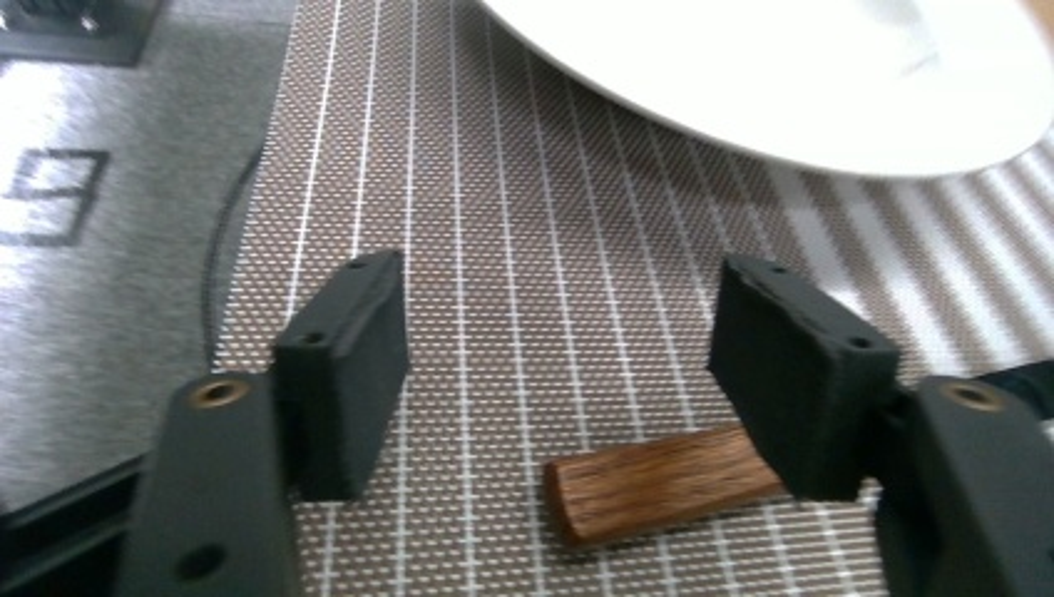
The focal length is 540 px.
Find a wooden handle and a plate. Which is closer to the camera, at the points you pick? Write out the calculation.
Wooden handle: at (627, 491), depth ≈ 10.3 cm
Plate: at (868, 88), depth ≈ 19.1 cm
Depths: 10.3 < 19.1
Closer to the camera: wooden handle
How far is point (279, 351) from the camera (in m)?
0.069
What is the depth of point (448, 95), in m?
0.168
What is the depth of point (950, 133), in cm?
14.9
